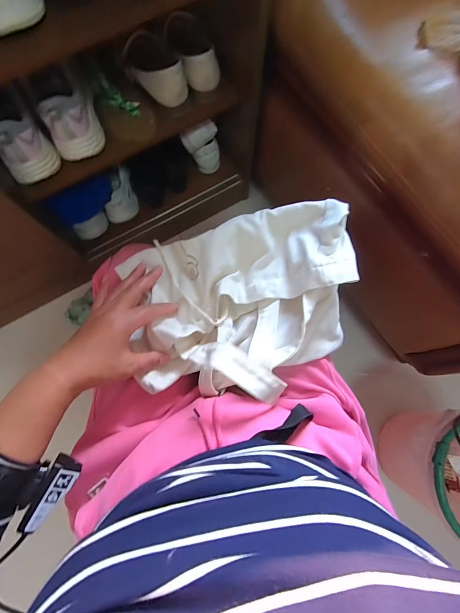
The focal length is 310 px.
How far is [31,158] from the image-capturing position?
547 millimetres

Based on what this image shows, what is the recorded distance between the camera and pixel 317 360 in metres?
0.41

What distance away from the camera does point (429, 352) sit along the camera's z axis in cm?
67.7

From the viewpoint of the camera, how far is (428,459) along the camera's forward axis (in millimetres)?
556

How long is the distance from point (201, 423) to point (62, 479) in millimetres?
152

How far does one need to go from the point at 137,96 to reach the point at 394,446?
36.52 inches

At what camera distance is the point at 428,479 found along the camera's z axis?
55.3cm

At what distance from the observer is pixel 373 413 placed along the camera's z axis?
0.84 metres

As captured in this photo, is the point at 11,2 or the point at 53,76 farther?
the point at 53,76

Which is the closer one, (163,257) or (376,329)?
(163,257)

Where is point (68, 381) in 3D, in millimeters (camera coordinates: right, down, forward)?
(-165, 77, 315)

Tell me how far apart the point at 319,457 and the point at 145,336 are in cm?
25.2

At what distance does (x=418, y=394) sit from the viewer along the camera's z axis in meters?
0.74

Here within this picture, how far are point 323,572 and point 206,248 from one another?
346 millimetres

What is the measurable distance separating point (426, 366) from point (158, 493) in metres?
0.69

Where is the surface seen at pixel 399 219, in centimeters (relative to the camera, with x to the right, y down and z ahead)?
(30.1, -15.4, 54.5)

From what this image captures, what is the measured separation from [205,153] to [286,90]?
0.29 meters

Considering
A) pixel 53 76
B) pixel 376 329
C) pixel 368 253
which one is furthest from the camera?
pixel 376 329

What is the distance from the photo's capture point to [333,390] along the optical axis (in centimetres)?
40.3

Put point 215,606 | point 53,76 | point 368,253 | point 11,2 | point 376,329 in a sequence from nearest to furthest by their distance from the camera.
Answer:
point 215,606, point 11,2, point 53,76, point 368,253, point 376,329

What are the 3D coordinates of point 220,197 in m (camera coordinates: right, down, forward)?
(-0.028, -0.315, 0.887)

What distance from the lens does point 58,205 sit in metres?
0.69

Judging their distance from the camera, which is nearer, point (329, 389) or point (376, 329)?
point (329, 389)
